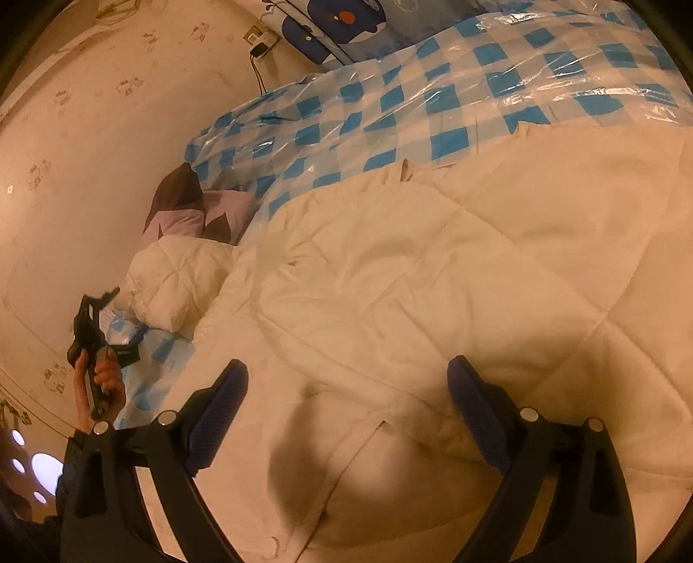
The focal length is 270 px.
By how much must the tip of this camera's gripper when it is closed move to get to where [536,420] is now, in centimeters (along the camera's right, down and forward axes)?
(6.2, 0.7, -6.5)

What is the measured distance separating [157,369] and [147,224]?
347 millimetres

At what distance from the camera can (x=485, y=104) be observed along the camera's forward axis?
0.276 m

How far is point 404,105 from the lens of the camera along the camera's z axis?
0.382 metres

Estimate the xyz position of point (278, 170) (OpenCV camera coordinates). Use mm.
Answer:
(-157, -273, 549)

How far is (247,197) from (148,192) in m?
0.543

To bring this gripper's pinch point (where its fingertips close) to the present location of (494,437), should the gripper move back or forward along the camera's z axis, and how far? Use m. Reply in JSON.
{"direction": "back", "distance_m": 0.061}

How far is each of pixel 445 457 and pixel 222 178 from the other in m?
0.684

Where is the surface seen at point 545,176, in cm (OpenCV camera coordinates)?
(16.7, -9.6, 16.3)

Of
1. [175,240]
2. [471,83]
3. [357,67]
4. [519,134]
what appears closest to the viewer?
[519,134]

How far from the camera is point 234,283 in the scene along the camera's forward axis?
362mm

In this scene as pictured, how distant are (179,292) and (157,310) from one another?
51 mm

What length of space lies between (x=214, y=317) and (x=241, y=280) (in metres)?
0.065

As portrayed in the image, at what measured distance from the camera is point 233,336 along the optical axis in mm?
272

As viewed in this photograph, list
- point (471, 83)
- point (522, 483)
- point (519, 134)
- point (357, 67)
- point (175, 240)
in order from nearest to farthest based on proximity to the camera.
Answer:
point (522, 483) < point (519, 134) < point (471, 83) < point (175, 240) < point (357, 67)

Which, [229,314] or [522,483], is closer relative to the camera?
[522,483]

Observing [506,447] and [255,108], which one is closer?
[506,447]

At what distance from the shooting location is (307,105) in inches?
21.10

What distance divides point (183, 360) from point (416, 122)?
53.5cm

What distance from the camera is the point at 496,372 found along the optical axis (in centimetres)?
11.5

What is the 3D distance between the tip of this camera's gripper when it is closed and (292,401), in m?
0.082

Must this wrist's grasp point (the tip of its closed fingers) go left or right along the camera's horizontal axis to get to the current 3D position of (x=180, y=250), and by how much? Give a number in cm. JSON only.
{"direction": "left", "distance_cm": 27.9}

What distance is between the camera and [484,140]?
253mm

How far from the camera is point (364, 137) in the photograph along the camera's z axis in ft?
1.384

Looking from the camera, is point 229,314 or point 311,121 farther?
point 311,121

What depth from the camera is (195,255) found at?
387 millimetres

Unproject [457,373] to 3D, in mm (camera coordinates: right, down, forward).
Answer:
(47, 36, 104)
